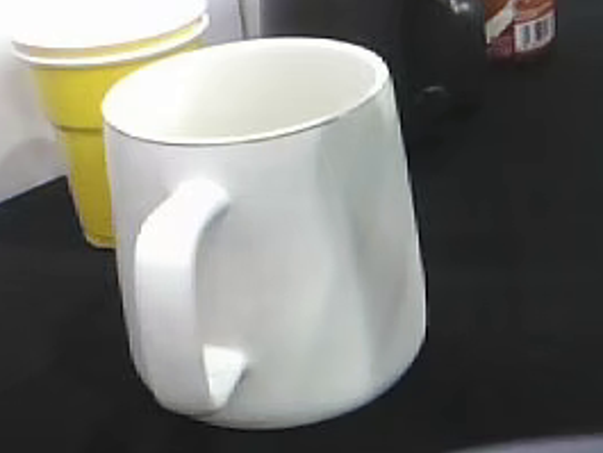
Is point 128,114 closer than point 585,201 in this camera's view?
Yes

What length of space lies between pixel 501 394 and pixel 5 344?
15.8 centimetres

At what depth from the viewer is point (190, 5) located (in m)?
0.411

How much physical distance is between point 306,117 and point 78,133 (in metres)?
0.102

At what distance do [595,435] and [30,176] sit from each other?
0.276 meters

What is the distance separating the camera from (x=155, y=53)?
0.377 m

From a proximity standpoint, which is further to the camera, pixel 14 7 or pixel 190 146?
pixel 14 7

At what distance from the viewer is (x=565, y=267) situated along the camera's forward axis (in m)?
0.362

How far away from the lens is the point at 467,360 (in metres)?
0.320

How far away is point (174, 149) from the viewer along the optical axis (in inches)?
10.86

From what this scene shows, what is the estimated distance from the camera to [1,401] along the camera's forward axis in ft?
1.074

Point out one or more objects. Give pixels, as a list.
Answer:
- yellow cup (108, 85)

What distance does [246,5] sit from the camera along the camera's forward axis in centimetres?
55.2

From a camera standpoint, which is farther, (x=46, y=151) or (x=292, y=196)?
(x=46, y=151)

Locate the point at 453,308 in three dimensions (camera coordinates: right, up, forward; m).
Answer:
(0.047, -0.025, 0.346)

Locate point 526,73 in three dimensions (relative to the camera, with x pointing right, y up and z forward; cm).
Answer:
(10.5, 7.1, 52.5)

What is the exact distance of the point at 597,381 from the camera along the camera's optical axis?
0.305 m

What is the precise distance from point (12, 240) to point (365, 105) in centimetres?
19.4
